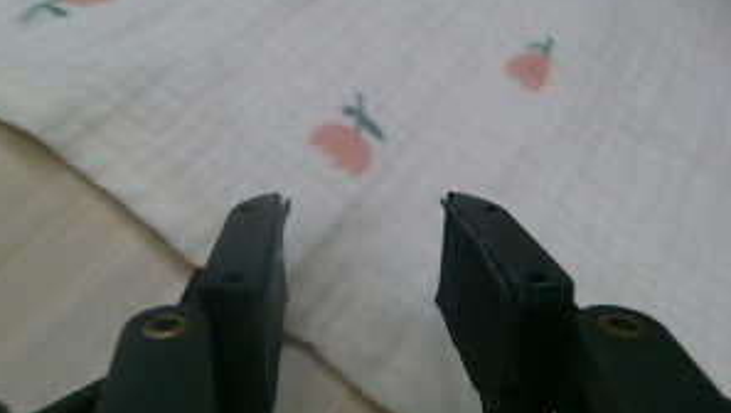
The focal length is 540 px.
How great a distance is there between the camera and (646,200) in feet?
0.568

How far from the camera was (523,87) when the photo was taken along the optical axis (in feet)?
0.610

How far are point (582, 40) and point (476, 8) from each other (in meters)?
0.043

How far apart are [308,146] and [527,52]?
96 millimetres

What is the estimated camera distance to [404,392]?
0.120 m

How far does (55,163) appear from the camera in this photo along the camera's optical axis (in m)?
0.126

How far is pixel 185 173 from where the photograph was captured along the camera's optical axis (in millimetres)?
133

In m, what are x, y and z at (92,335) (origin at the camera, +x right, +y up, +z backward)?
(-0.058, -0.027, -0.107)

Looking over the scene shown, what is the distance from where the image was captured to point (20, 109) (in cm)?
13.0

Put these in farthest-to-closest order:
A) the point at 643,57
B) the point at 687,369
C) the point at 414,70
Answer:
the point at 643,57, the point at 414,70, the point at 687,369

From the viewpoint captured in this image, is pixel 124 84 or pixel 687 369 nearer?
pixel 687 369

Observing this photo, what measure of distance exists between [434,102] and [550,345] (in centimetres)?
11.1

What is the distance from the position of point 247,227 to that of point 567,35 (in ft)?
0.555

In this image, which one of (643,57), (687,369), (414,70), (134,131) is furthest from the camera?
(643,57)

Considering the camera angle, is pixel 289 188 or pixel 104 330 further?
pixel 289 188

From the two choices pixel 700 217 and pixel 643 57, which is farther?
pixel 643 57

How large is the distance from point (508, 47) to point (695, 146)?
7.2cm

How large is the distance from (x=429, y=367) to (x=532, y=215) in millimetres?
58

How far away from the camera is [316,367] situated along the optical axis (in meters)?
0.118

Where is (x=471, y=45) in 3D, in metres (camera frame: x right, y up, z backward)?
(0.036, 0.056, -0.190)

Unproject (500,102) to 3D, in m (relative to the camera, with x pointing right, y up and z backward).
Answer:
(0.043, 0.034, -0.179)

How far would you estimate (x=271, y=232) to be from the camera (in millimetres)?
88

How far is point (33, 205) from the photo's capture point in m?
0.118
